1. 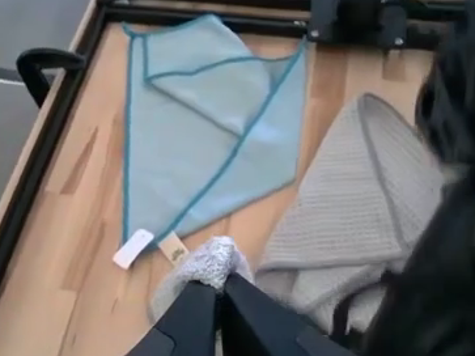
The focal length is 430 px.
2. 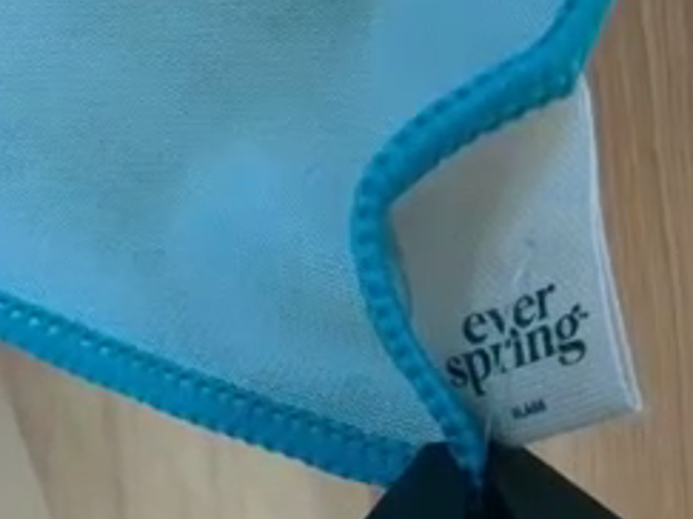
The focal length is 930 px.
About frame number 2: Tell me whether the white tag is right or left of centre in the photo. right
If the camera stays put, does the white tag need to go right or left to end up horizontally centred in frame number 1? right
